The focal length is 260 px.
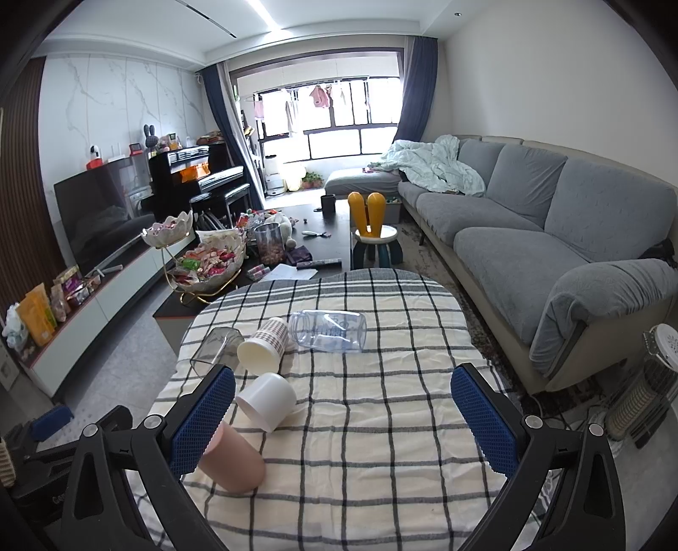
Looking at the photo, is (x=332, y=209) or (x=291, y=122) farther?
(x=291, y=122)

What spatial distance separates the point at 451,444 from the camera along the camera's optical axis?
0.272 metres

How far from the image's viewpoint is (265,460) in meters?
0.276

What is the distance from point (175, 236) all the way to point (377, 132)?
451.0cm

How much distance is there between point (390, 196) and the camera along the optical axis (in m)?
2.381

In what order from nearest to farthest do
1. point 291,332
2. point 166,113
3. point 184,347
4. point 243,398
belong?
point 243,398 → point 291,332 → point 184,347 → point 166,113

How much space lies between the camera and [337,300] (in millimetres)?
565

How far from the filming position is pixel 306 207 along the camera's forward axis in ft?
5.392

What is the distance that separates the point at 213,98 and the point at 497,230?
3.678 metres

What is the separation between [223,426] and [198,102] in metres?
4.041

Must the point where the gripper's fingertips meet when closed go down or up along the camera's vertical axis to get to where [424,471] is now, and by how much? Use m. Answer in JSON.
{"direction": "down", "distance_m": 0.179}

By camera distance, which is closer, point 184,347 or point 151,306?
point 184,347

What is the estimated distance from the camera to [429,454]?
26.7 cm

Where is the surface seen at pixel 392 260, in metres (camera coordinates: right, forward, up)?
(0.314, 1.645, 0.203)

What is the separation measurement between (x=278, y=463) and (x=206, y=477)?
0.107 m

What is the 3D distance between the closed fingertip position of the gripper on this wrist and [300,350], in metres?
0.339

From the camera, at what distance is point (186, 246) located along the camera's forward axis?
2.115m

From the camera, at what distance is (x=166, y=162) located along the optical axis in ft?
5.959

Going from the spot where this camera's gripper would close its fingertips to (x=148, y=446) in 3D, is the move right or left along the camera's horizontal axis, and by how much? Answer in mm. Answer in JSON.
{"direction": "left", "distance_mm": 56}

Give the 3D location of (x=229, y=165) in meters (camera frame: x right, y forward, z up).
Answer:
(-1.560, 3.068, 1.737)

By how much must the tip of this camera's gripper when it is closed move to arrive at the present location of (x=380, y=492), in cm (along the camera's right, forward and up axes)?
(4.2, 10.5, -19.4)

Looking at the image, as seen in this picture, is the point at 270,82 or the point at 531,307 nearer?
the point at 531,307

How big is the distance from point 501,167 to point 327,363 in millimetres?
1888

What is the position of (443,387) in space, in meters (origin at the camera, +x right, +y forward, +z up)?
(0.150, 0.350, -0.142)

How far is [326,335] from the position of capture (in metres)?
0.401

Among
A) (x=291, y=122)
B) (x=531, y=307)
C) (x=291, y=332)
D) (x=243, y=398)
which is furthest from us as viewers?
(x=291, y=122)

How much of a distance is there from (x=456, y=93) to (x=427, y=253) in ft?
7.601
